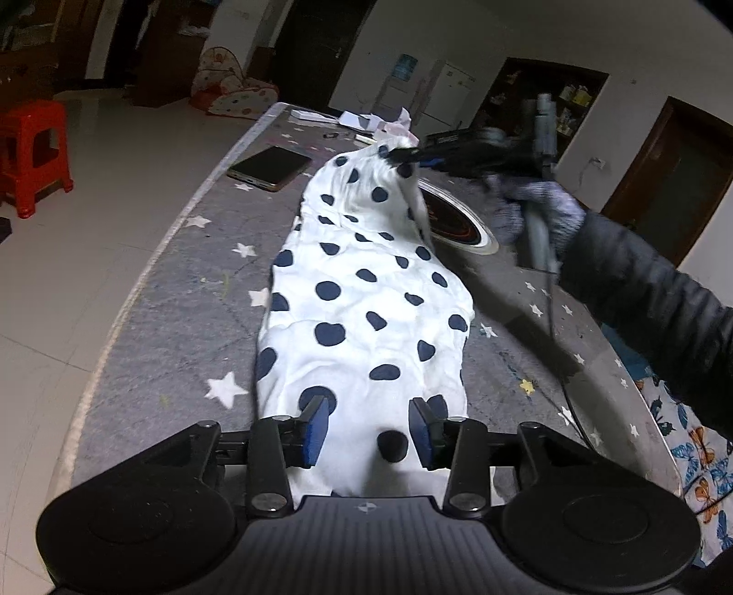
The distance from the camera to the grey knit glove at [563, 208] is 28.3 cm.
The depth of the black padded sleeve at [650, 315] is 24.1 cm.
Between point [150, 245] and the worktop at [151, 315], the one lying at greater depth is point [150, 245].
Out of the fabric peak at [392, 164] and point [328, 315], the one further from the camera is the fabric peak at [392, 164].
Point [327, 33] is at a depth of 334.8 cm.
Comparing how far point [112, 307] and point [628, 196] are from the camera, the nearer is point [112, 307].
